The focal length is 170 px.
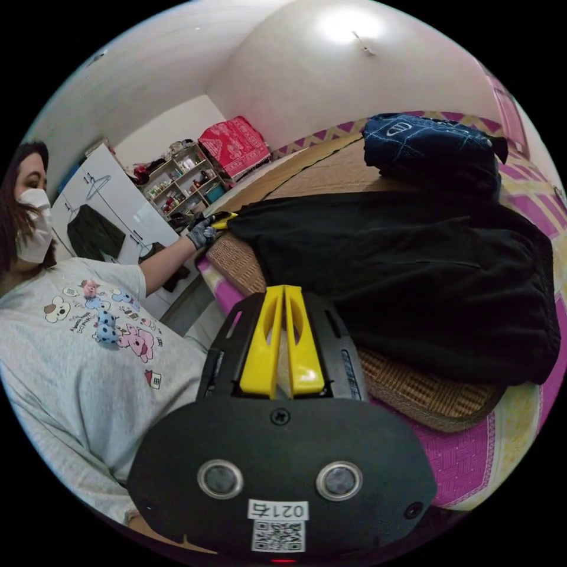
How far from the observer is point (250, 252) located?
0.462 meters

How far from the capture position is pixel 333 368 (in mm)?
65

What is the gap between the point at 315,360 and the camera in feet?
0.226

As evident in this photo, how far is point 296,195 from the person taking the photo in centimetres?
62.5

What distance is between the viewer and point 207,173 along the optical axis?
7.728 feet

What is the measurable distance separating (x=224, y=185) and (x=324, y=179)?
2728mm

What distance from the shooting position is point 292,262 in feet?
1.080

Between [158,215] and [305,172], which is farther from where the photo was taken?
[158,215]

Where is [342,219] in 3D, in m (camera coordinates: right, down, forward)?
(0.130, -0.158, 0.353)

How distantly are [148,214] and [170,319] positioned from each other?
1.669 meters

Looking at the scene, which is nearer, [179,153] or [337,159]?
[337,159]

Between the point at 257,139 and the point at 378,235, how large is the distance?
327.9cm

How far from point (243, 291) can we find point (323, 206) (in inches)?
12.50

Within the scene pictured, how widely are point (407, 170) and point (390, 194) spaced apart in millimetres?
95

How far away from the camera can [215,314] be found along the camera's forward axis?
25.59 inches

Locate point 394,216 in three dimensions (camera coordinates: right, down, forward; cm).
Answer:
(21.7, -14.3, 27.3)

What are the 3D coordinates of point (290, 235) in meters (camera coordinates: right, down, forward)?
(0.011, -0.127, 0.390)

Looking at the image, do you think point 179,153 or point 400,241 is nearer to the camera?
point 400,241

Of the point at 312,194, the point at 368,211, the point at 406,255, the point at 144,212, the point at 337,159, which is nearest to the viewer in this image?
the point at 406,255

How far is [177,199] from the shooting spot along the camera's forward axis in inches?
89.05

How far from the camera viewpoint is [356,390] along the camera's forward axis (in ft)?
0.186

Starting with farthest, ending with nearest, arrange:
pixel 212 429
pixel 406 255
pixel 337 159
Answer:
pixel 337 159
pixel 406 255
pixel 212 429

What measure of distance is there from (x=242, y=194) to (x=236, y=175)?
154.4 cm
